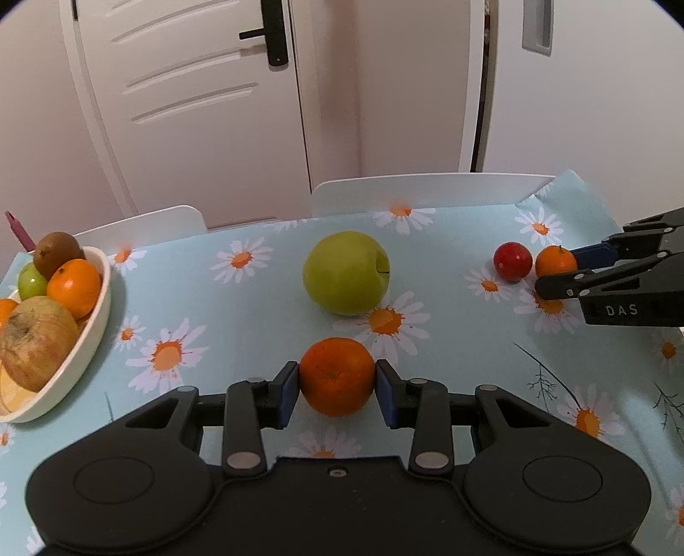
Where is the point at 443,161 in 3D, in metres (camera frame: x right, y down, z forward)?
(0.143, -0.181, 0.388)

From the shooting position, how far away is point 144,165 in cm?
100.3

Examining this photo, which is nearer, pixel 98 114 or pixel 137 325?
pixel 137 325

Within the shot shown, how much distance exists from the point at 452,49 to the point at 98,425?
48.8 centimetres

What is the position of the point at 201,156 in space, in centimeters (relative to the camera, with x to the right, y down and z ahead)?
(-50.5, -51.7, 103.1)

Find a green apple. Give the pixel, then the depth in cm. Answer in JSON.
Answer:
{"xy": [346, 273], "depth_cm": 18.4}

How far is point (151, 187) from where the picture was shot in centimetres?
107.5

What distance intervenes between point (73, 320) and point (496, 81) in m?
0.46

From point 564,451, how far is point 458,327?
153 millimetres

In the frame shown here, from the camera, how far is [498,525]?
0.127 ft

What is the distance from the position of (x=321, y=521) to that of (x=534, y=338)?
7.90 inches

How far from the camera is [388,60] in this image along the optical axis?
50.9cm

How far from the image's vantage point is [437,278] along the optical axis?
23.4 centimetres

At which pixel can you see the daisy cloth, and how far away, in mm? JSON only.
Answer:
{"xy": [257, 308], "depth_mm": 224}

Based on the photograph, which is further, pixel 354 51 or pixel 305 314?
pixel 354 51

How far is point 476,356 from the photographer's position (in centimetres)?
18.6

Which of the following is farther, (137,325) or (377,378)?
(137,325)

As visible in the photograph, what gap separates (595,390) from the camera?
0.15 meters

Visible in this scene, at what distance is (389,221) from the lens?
28.2 centimetres
